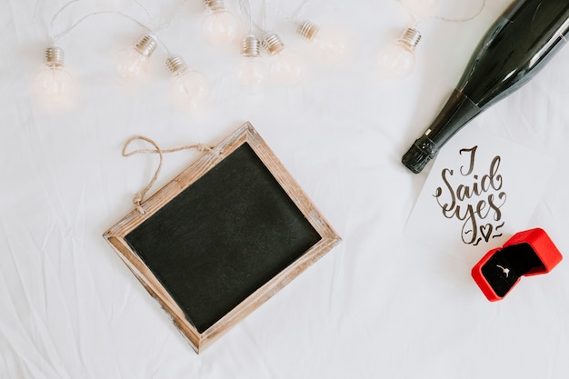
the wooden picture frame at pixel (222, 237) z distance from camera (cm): 70.1
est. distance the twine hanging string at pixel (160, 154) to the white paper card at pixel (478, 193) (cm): 36.1
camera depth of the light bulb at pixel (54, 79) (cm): 67.6
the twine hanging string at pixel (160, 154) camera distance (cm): 69.0
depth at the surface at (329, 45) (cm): 68.7
